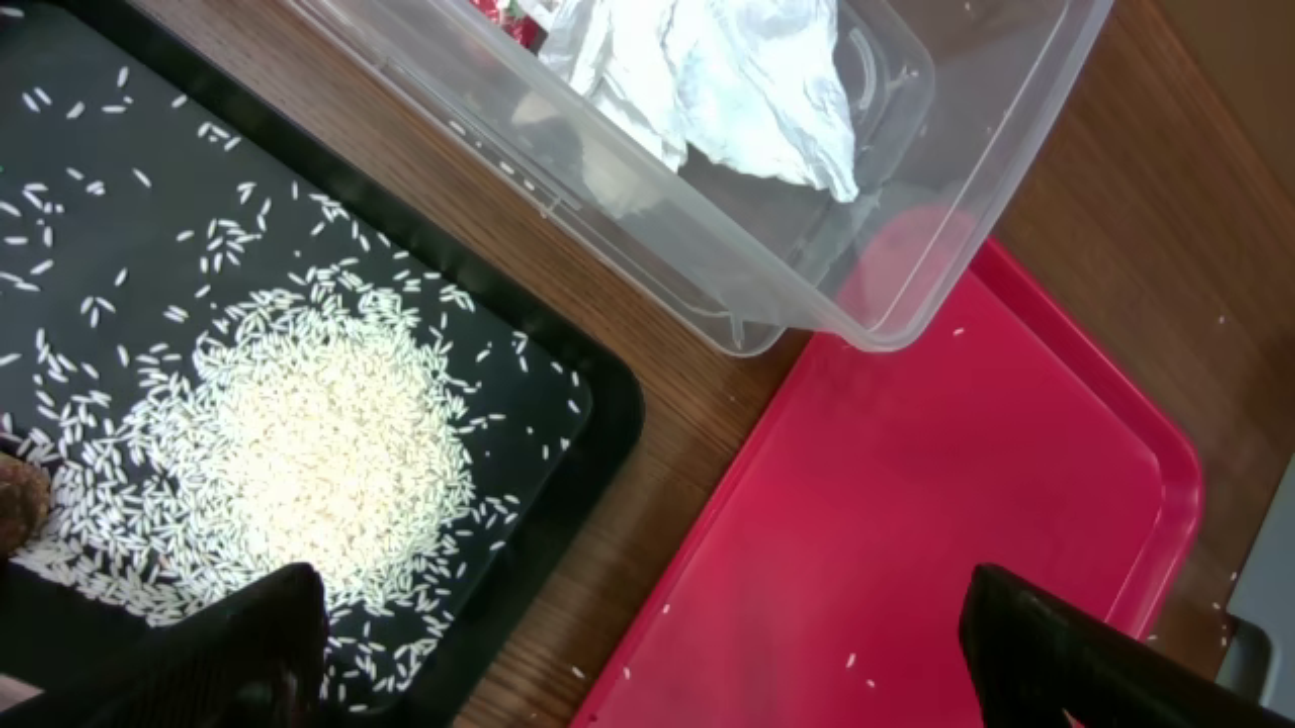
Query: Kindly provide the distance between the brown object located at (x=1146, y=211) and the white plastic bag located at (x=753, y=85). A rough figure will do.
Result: Approx. 11 inches
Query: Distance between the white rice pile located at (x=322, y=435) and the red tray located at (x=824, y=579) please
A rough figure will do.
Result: Approx. 10 inches
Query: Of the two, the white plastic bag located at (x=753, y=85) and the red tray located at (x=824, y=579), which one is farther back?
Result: The red tray
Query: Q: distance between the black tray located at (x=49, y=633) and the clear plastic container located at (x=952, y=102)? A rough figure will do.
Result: Approx. 16 inches
